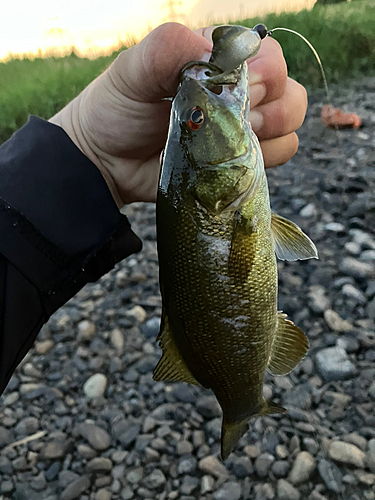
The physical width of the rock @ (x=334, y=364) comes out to 5 cm.
